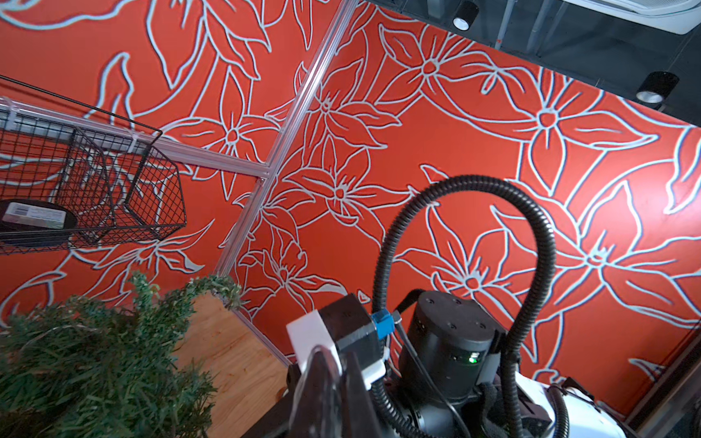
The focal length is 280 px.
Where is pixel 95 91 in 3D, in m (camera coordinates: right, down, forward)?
(-0.398, -0.186, 0.405)

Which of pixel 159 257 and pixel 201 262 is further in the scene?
pixel 201 262

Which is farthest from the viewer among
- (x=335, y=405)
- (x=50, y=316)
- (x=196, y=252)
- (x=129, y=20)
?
(x=196, y=252)

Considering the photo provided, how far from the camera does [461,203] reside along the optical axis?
2.261 ft

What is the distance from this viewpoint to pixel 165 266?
71.8cm

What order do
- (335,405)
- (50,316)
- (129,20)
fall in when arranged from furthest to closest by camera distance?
(129,20), (50,316), (335,405)

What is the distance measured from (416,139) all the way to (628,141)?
0.422m

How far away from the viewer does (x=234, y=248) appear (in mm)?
906

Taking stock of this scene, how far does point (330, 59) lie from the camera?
0.792m

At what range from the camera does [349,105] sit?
0.778m

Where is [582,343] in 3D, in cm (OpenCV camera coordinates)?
(49.6, 25.0, 62.2)

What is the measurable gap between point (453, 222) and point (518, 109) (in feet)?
0.925

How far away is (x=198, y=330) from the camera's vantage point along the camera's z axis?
704 millimetres

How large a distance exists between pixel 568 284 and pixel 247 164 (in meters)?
0.821

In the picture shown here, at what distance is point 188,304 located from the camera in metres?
0.209

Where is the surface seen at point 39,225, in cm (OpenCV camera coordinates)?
(-40.1, 0.8, 33.8)

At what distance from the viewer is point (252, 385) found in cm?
65.9

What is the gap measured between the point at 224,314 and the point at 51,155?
53.6cm

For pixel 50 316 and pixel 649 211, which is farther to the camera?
pixel 649 211

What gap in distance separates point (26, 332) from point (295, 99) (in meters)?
0.730

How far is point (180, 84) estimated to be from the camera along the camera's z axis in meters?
0.506

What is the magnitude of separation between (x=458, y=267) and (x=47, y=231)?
0.752 metres

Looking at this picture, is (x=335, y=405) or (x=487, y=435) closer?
(x=335, y=405)
